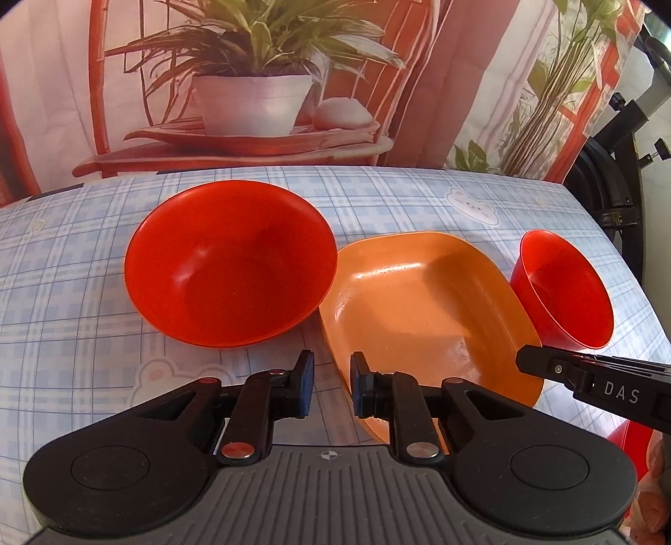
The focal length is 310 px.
Behind pixel <506, 507>, at a greater camera distance, sits pixel <123, 301>, by 0.141 meters.
The z-distance from the camera to pixel <69, 235> is 0.199 meters.
From the look of it, pixel <114, 370> is 0.151 meters from the camera.
A string stretched from pixel <114, 370> to pixel <69, 235> would measure 0.141 meters.
A string stretched from pixel <243, 292> to pixel <280, 449> would measure 0.144 meters.
The depth of pixel <243, 292> is 0.194 meters.
The estimated depth of pixel <175, 131> from the camera is 0.313 meters.
